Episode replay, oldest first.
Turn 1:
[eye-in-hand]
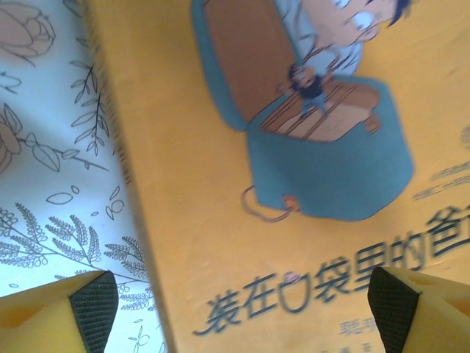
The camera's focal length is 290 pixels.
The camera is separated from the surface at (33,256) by 11.2 centimetres.
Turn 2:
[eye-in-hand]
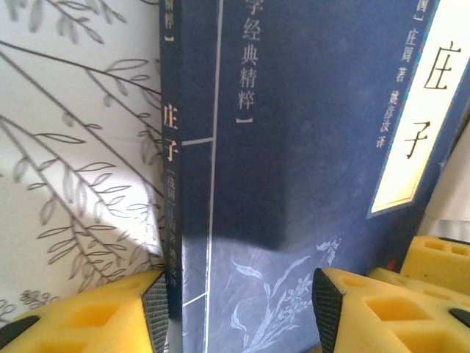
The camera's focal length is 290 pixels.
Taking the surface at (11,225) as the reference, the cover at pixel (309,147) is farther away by 2.2 centimetres.
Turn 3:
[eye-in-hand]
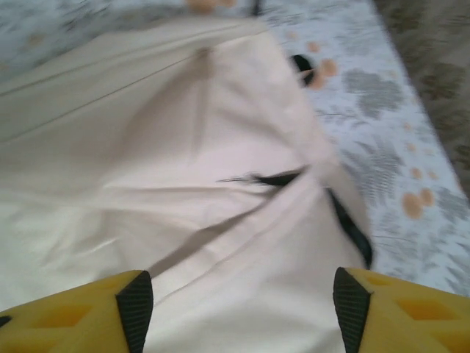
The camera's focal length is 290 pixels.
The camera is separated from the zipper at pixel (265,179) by 26.9 centimetres.
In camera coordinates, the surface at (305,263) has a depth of 28.5 centimetres.
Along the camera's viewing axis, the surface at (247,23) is 28.5 centimetres out.
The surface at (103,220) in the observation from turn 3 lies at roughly 21.2 centimetres from the camera.
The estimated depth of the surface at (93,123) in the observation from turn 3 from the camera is 22.1 centimetres.
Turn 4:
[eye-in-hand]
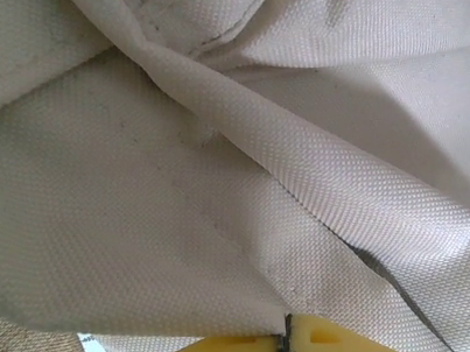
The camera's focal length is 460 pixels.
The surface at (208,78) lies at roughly 9.3 centimetres from the camera.
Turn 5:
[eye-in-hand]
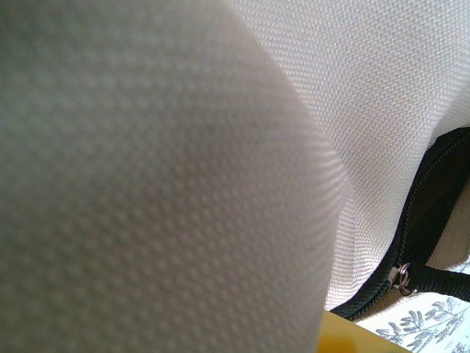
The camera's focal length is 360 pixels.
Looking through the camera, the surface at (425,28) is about 8.3 centimetres away.
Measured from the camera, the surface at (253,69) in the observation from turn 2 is 6.7 centimetres away.
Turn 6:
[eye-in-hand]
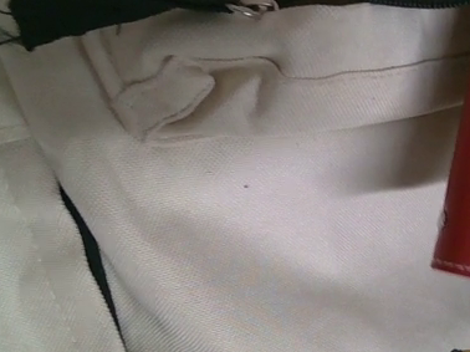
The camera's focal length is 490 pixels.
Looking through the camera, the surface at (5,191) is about 14.6 centimetres away.
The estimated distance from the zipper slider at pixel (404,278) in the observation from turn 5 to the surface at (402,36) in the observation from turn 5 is 7.6 centimetres.
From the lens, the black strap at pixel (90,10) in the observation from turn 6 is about 11.7 centimetres away.
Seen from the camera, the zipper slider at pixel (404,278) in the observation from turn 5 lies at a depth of 11.5 centimetres.
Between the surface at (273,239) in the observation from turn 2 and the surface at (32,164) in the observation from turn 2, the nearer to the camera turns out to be the surface at (32,164) in the observation from turn 2.
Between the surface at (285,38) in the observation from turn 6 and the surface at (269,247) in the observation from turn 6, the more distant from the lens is the surface at (269,247) in the observation from turn 6.
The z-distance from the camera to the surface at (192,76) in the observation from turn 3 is 25.2 centimetres.
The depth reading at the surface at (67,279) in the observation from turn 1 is 8.4 centimetres.
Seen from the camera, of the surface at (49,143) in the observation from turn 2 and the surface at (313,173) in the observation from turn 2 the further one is the surface at (313,173) in the observation from turn 2.
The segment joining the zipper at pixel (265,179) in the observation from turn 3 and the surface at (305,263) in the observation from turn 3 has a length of 9.5 centimetres.
